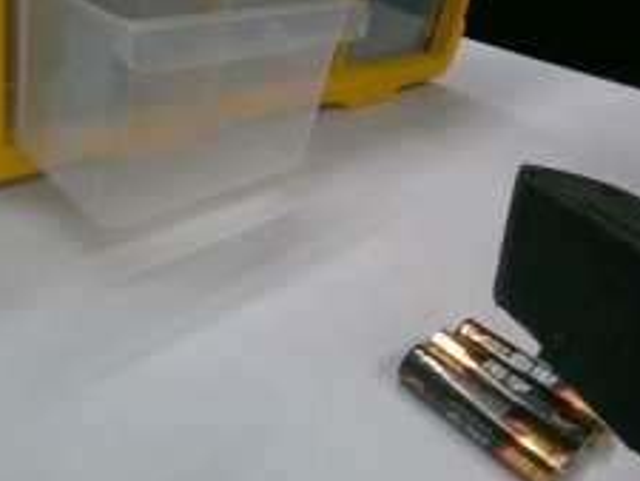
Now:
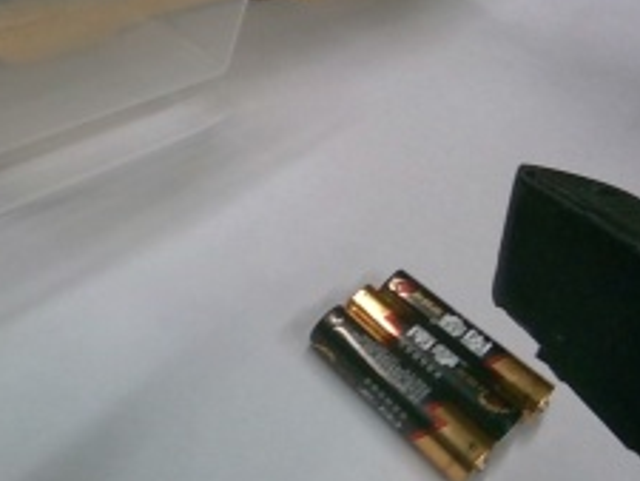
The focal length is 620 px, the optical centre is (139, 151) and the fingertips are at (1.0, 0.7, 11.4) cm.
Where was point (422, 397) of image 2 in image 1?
[502, 413]
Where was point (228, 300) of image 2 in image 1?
[323, 344]
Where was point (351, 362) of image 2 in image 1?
[437, 388]
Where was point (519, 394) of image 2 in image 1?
[587, 416]
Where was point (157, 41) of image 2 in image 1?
[239, 142]
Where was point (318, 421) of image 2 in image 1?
[413, 438]
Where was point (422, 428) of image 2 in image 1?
[505, 440]
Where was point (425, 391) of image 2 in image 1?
[504, 409]
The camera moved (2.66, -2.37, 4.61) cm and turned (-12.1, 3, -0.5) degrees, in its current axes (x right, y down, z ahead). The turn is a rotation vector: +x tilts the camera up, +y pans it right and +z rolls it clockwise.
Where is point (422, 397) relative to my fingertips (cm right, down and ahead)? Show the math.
Match in image 1: (502, 413)
Lens distortion: small
Corrected for the turn = (502, 413) rotated by (12.1, -3, 0.5) degrees = (438, 267)
Shift in y = 267 - 397 = -130 px
Pixels from centre = 267 - 151 = 116 px
Depth = (focal length × move down - pixels from centre × move ahead) / shift = (620 × (-2.37) - 116 × 4.61) / (-130) = (-1469.4 - 534.76) / (-130) = -2004.16 / (-130) = 15.4 cm
Right of the camera = (x - centre x) × depth / focal length = (422 - 139) × 15.4 / 620 = 7.0 cm
Down from the camera = (y - centre y) × depth / focal length = (397 - 151) × 15.4 / 620 = 6.1 cm
Offset = (right, down, depth) - fingertips = (7.0, 6.1, 15.4) - (1.0, 0.7, 11.4) = (6.0, 5.4, 4.0) cm
If I closed now, would that point be between the fingertips? no
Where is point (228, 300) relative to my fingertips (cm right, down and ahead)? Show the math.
Match in image 1: (323, 344)
Lens distortion: small
Corrected for the turn = (323, 344) rotated by (12.1, -3, 0.5) degrees = (280, 207)
Shift in y = 207 - 300 = -93 px
Pixels from centre = 207 - 151 = 56 px
Depth = (focal length × move down - pixels from centre × move ahead) / shift = (620 × (-2.37) - 56 × 4.61) / (-93) = (-1469.4 - 258.16) / (-93) = -1727.56 / (-93) = 18.6 cm
Right of the camera = (x - centre x) × depth / focal length = (228 - 139) × 18.6 / 620 = 2.7 cm
Down from the camera = (y - centre y) × depth / focal length = (300 - 151) × 18.6 / 620 = 4.5 cm
Offset = (right, down, depth) - fingertips = (2.7, 4.5, 18.6) - (1.0, 0.7, 11.4) = (1.7, 3.8, 7.2) cm
If I closed now, would that point be between the fingertips? no
